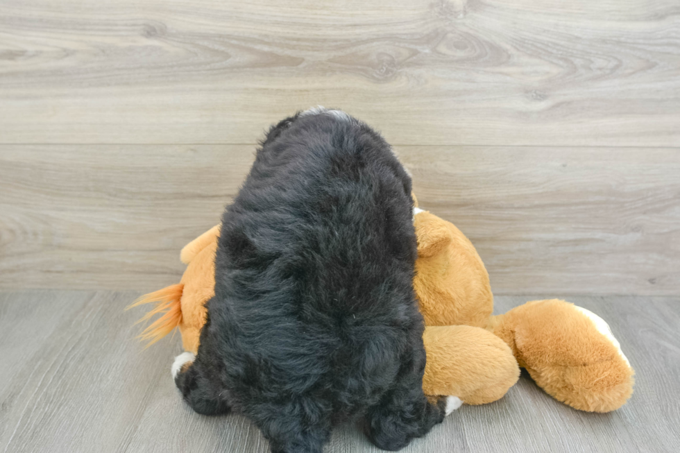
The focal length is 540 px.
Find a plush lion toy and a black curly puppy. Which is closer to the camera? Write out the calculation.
Plush lion toy: pixel (453, 326), depth ≈ 52.4 cm
Black curly puppy: pixel (315, 293), depth ≈ 41.9 cm
Comparison: 41.9 < 52.4
Closer: black curly puppy
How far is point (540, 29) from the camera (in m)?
0.639
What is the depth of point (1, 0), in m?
0.643
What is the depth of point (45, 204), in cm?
72.0
